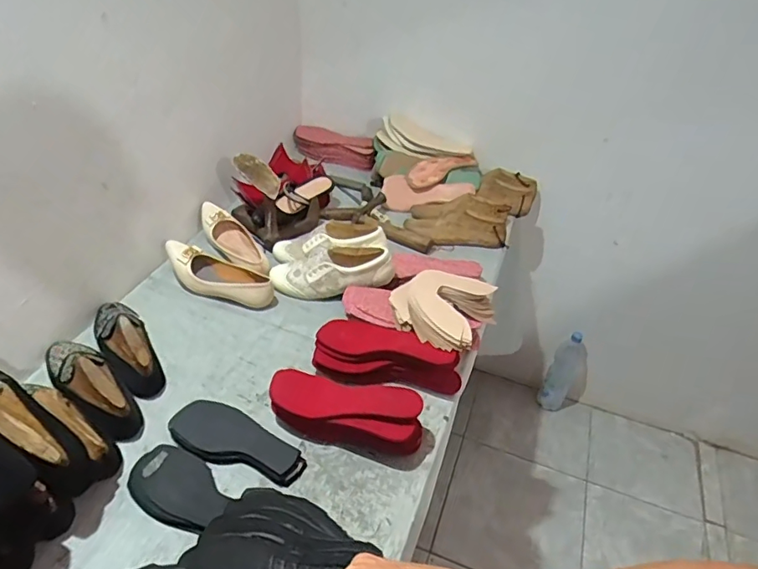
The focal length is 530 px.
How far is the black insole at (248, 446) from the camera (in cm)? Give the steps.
Opposite edges: (179, 410), (297, 479)
Real size parallel to the image plane ~ 21.0 cm
Size in the image = sqrt((297 - 179)**2 + (479 - 410)**2) = 137 px
Distance = focal length * real size / size in the image = 530 * 21.0 / 137 = 81.2 cm
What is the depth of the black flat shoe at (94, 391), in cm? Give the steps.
Opposite edges: (51, 344), (142, 431)
Real size parallel to the image plane ~ 20.2 cm
Size in the image = sqrt((142 - 51)**2 + (431 - 344)**2) = 126 px
Distance = focal length * real size / size in the image = 530 * 20.2 / 126 = 85.0 cm
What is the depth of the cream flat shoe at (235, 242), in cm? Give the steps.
Opposite edges: (200, 207), (267, 274)
Real size parallel to the image plane ~ 20.9 cm
Size in the image = sqrt((267 - 200)**2 + (274 - 207)**2) = 95 px
Distance = focal length * real size / size in the image = 530 * 20.9 / 95 = 116.6 cm
